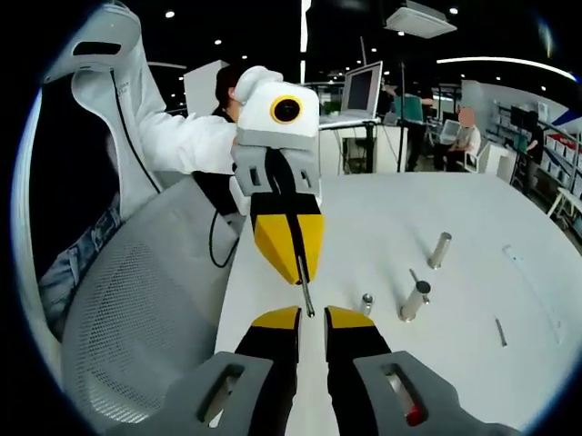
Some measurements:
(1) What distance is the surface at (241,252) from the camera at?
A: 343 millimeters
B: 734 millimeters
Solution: A
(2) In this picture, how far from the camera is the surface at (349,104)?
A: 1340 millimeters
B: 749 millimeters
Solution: B
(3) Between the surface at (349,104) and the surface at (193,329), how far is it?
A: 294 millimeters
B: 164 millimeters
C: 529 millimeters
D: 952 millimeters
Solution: D
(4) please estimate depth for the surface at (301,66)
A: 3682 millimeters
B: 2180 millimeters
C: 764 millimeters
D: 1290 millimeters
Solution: A
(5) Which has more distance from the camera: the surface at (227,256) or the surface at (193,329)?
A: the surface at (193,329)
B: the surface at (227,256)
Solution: B
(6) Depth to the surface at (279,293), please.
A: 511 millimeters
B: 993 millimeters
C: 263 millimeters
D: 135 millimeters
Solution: C
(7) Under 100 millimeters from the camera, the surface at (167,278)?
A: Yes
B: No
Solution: B
